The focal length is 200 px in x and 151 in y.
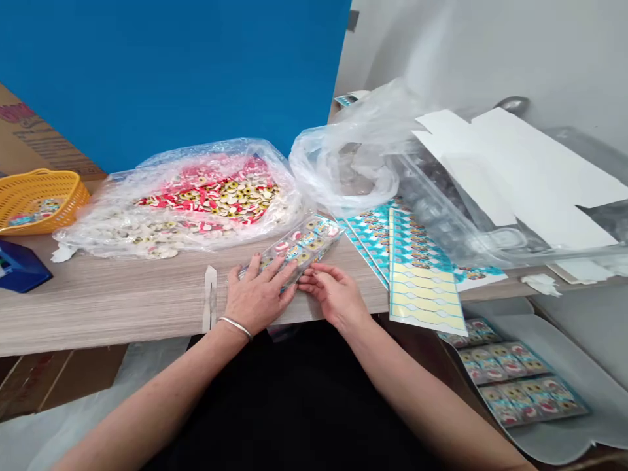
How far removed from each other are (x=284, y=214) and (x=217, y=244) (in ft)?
0.58

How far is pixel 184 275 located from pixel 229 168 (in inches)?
14.03

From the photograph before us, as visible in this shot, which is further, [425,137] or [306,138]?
[425,137]

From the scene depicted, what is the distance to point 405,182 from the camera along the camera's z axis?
552 millimetres

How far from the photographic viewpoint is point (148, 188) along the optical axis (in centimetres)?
45.9

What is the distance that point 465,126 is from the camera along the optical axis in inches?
21.15

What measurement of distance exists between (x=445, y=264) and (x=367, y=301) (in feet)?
0.66

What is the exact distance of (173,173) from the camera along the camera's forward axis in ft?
1.49

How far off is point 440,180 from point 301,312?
0.50 meters

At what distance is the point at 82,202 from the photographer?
1.387 ft

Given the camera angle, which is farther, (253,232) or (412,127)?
(412,127)

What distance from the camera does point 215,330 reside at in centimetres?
26.7

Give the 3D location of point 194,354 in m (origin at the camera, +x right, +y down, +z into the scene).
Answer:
(-0.150, 0.200, 0.234)

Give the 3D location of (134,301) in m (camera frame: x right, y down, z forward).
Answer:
(-0.360, 0.177, 0.354)

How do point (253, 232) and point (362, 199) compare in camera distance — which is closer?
point (253, 232)

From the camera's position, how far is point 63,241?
33.6cm

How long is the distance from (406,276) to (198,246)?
17.78 inches

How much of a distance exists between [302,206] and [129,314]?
0.47 m

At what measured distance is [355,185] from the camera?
0.63 metres

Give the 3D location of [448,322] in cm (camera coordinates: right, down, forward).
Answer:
(22.8, 20.0, 40.4)

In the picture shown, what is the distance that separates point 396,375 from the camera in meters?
0.28
